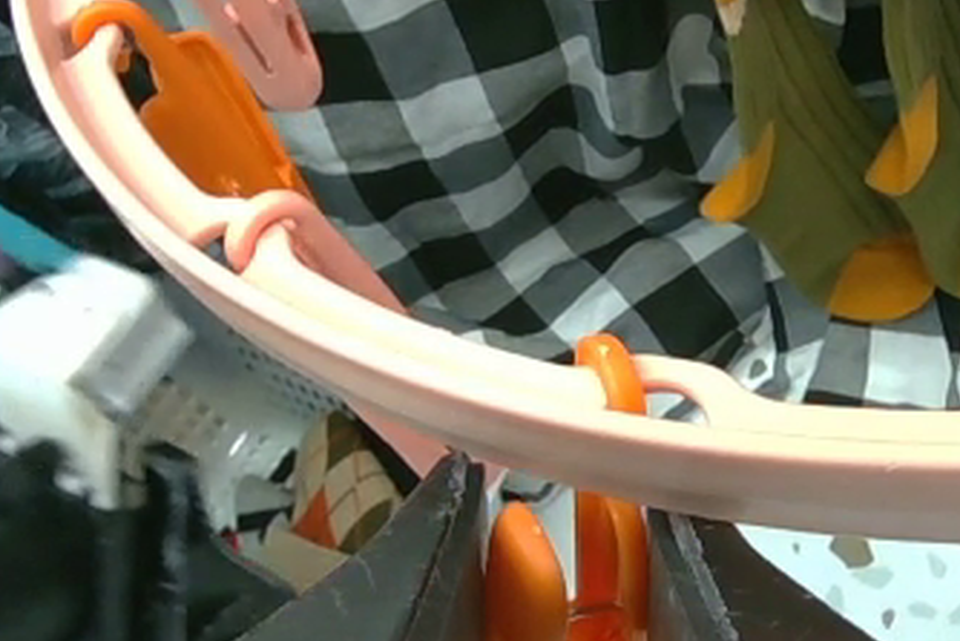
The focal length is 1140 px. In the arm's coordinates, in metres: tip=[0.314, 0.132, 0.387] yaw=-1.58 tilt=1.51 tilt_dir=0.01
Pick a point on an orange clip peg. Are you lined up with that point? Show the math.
Orange clip peg: at (538, 625)
Where the gripper would land if lowered straight down: (566, 484)
Error right in the image ≈ 0.001 m
Error up in the image ≈ -0.023 m
Image right, in the arm's axes = (cos(yaw), sin(yaw)) = (cos(-1.58), sin(-1.58)) = (-0.009, -1.000)
Image up, in the arm's axes = (-sin(yaw), cos(yaw)) = (1.000, -0.009)
Move = error right · image right + error up · image up = 0.001 · (-0.009, -1.000) + (-0.023) · (1.000, -0.009) = (-0.023, -0.001) m
Goal = tip + move = (0.314, 0.132) + (-0.023, -0.001) = (0.291, 0.131) m
Length of the move = √((-0.023)² + (-0.001)²) = 0.023 m
Lined up (within 0.02 m)? 0.023 ≥ 0.02, so no
